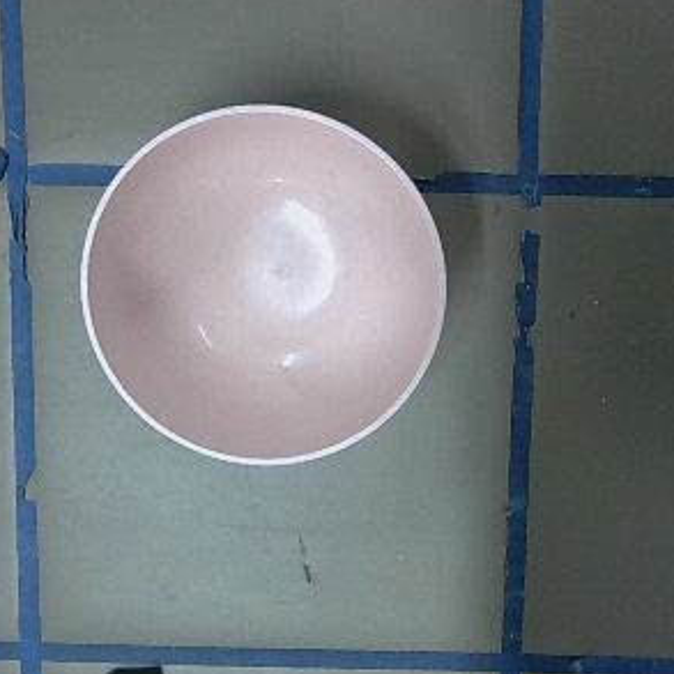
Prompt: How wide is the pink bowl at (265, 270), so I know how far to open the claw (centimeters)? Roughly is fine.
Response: 15

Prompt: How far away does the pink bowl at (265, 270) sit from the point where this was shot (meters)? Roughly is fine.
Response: 0.49

